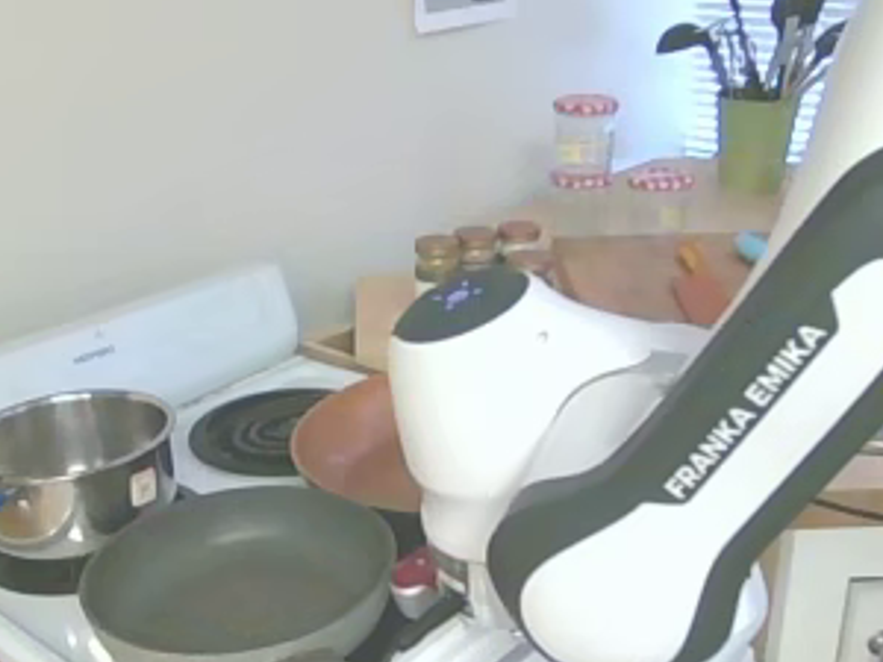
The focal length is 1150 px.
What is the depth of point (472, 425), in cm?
53.4
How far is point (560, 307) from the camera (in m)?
0.529
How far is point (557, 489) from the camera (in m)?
0.450
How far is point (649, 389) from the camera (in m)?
0.495
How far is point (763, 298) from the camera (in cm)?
38.0
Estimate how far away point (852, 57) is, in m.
0.386
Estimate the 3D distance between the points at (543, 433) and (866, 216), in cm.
21.1
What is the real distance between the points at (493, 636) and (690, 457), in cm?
22.9
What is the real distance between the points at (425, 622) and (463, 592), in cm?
2.5
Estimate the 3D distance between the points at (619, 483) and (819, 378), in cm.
8.1
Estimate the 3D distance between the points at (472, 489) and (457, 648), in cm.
9.7
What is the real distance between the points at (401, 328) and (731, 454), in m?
0.188
